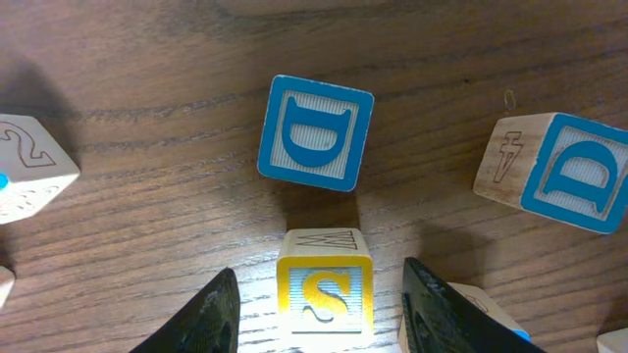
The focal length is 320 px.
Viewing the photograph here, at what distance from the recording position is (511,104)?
0.121m

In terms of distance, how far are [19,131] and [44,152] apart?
0.010 meters

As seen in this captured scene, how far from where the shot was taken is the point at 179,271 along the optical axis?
13.1cm

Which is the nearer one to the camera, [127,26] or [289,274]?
[289,274]

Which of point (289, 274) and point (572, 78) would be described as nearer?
point (289, 274)

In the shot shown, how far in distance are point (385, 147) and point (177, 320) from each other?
0.298 feet

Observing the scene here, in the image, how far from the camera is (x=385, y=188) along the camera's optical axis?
0.412ft

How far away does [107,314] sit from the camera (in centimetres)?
13.4

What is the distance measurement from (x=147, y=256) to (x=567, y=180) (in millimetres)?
151

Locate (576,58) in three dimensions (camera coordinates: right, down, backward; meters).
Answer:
(0.101, -0.044, -0.120)

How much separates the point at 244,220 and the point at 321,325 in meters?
0.051

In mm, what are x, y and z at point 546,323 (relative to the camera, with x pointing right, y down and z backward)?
(97, 61, -130)

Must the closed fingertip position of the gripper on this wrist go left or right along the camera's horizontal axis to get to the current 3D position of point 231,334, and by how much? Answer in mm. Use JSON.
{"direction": "left", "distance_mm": 22}

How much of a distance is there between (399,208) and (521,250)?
0.053m

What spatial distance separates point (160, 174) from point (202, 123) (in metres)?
0.027

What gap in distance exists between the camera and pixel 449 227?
0.416 feet

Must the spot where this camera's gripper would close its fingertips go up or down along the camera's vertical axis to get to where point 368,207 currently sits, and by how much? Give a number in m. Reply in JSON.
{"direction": "up", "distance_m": 0.022}

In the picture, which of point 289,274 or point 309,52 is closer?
point 289,274

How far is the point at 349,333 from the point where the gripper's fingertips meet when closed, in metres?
0.020

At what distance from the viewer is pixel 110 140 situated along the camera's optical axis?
126 mm

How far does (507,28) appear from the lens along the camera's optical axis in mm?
119

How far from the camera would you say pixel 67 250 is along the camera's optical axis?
5.17 inches

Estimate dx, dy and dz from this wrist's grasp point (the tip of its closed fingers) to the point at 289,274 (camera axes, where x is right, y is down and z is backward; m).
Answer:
(-0.006, -0.004, -0.003)

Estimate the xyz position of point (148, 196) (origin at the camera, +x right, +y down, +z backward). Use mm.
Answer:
(-66, 9, -128)

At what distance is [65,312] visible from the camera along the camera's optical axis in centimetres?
13.4
